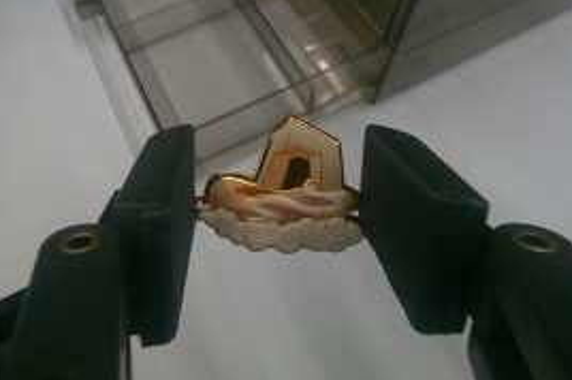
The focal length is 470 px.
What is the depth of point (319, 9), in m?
0.243
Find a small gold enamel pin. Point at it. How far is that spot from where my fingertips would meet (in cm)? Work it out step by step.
Where the fingertips would meet: pixel (266, 159), depth ≈ 11.2 cm
Small gold enamel pin: pixel (282, 210), depth ≈ 8.6 cm
Forward = object depth - fingertip depth = 8.6 - 11.2 = -2.6 cm
Right of the fingertips ≈ 0.1 cm
Down from the fingertips ≈ 0.8 cm
Total distance = √(forward² + right² + down²) = √((-2.6)² + 0.1² + 0.8²) = 2.7 cm
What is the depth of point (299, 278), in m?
0.177
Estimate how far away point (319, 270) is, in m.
0.178
